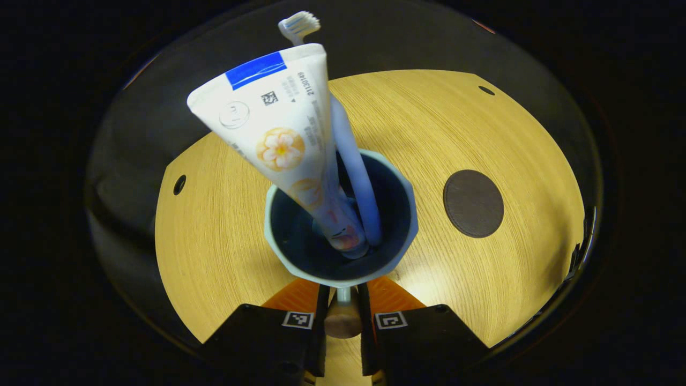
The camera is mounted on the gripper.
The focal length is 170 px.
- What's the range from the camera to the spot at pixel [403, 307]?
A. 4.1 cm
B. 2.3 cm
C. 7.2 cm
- C. 7.2 cm
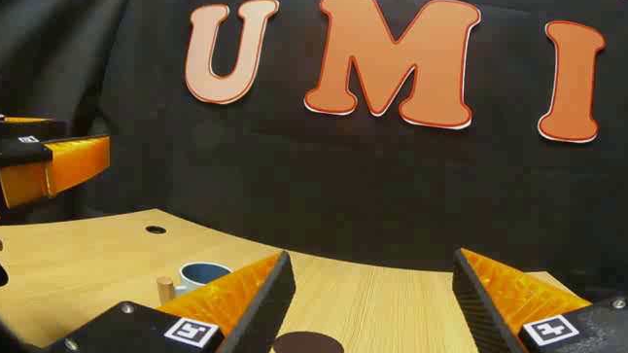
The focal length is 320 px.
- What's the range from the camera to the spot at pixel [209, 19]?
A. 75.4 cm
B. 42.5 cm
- A. 75.4 cm
